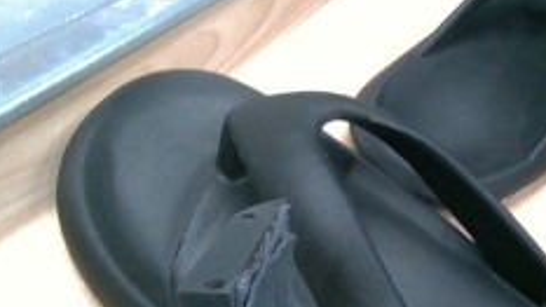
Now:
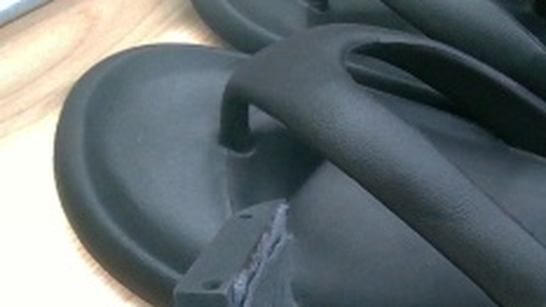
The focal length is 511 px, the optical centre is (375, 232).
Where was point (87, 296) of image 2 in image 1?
out of view
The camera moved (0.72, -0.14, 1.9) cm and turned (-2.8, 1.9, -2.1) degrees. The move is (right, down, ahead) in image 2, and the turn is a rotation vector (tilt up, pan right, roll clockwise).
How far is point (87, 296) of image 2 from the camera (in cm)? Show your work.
Match in image 1: out of view, so can't triangulate
Depth ≈ 16.1 cm
